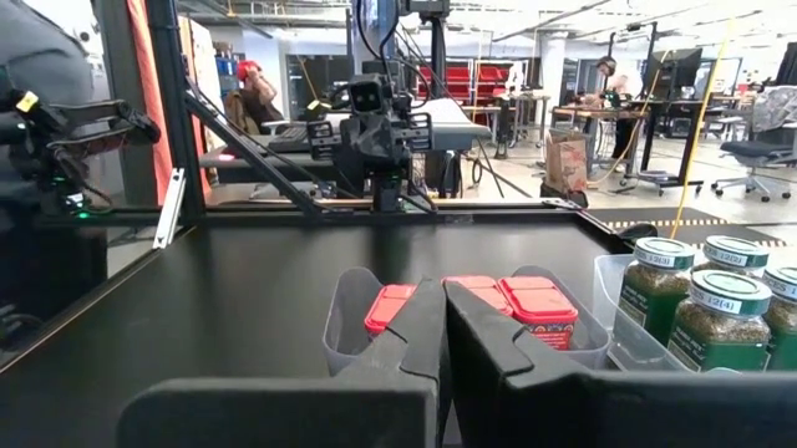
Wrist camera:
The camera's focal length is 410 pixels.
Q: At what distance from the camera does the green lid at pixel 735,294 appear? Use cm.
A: Around 29.9 cm
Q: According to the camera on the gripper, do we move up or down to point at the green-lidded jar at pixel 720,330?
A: Down
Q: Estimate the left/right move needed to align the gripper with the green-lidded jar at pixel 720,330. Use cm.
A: Right: 22.7 cm
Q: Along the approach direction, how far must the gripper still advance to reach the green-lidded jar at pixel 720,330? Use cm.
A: Around 15.9 cm
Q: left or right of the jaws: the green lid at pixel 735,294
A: Right
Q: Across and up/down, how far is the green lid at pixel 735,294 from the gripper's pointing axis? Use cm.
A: Right: 23.7 cm, then down: 9.6 cm
